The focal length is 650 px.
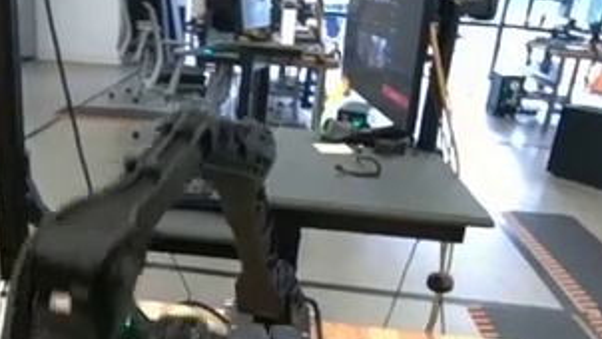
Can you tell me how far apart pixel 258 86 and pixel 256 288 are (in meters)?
3.331

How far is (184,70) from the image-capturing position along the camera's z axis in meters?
5.633

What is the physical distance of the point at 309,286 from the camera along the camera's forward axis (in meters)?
3.133

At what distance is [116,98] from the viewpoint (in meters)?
5.842

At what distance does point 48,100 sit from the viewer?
564.5 centimetres

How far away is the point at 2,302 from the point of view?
2.804 ft

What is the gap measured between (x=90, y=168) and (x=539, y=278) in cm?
276.8

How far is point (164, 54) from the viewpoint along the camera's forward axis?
5791 mm

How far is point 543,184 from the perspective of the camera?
538.6cm

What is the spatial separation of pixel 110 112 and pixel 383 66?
4690mm

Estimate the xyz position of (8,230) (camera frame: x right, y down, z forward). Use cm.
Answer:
(-39.3, 8.0, 82.1)

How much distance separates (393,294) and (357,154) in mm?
1715

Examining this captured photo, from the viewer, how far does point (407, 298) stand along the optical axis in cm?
311.6

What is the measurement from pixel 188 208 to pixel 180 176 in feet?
2.565

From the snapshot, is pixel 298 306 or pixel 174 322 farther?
pixel 298 306

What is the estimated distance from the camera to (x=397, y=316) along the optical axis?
2928 millimetres

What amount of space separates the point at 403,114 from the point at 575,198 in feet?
14.227

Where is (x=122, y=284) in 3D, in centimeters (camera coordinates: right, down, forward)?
(-13.5, 8.6, 46.9)

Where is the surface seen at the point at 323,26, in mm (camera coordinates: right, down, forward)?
(115, -840, 4028)
